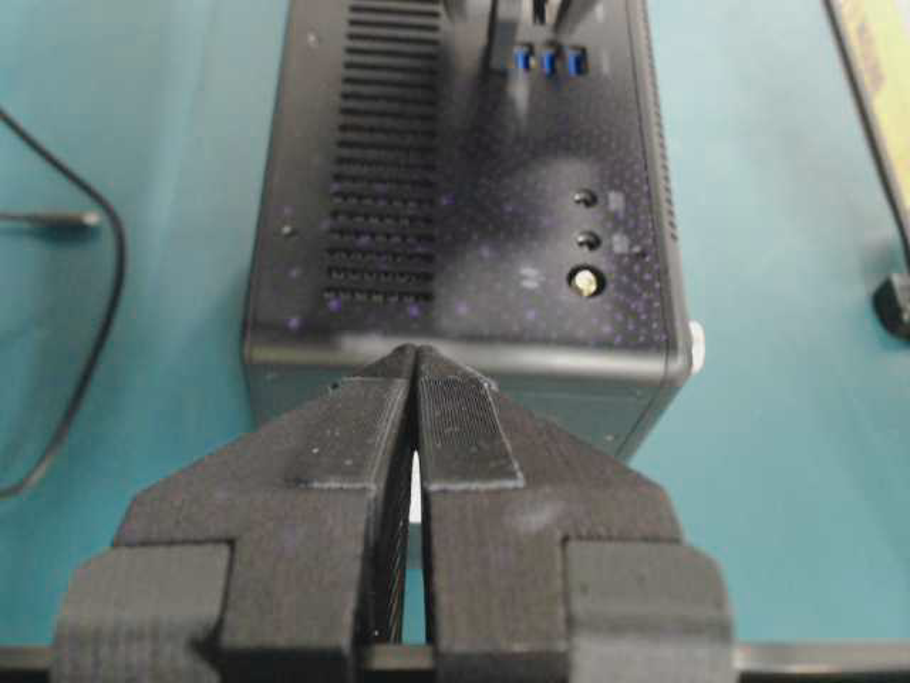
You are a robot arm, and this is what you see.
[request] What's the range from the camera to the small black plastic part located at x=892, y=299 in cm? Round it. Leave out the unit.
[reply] 49
